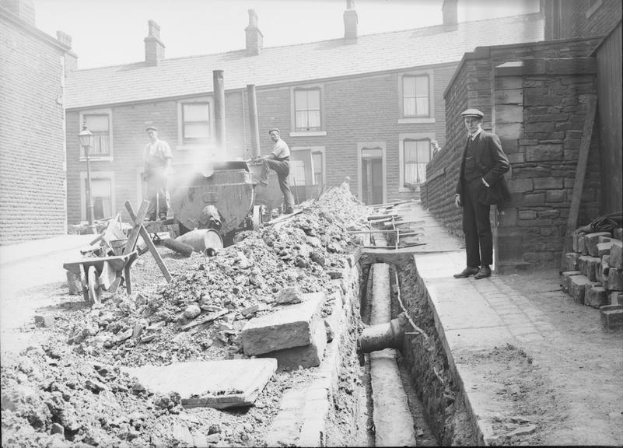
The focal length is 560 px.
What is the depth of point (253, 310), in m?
4.770
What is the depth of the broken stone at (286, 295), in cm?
477.3
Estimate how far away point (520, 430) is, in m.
2.732
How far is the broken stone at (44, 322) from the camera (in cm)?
639.8
